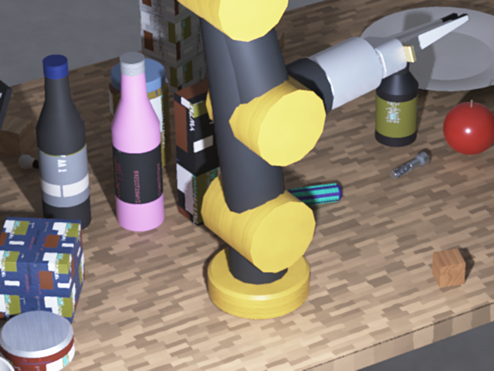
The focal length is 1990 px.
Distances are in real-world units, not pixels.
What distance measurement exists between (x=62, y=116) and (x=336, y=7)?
69.5 cm

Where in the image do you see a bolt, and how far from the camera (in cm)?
[411,165], 257.4 cm

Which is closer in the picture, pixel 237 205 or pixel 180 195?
pixel 237 205

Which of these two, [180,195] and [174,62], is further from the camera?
[174,62]

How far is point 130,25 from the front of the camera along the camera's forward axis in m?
4.456

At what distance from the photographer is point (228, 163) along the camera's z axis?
2.234 meters

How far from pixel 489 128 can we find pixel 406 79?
12.6 centimetres

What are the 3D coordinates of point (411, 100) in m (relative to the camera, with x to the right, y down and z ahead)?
(0.216, -0.112, 2.604)

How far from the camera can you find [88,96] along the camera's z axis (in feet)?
9.054

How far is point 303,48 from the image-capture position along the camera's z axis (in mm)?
2864

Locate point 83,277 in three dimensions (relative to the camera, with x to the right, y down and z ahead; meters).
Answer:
(-0.196, 0.111, 2.390)

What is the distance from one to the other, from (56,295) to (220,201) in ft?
0.718

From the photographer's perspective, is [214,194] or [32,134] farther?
[32,134]

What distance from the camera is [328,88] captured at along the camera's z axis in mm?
2216

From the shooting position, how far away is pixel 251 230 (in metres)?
2.253

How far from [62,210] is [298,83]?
42.2 centimetres

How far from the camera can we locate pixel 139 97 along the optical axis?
239.4 centimetres

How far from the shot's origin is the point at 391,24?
2892 millimetres
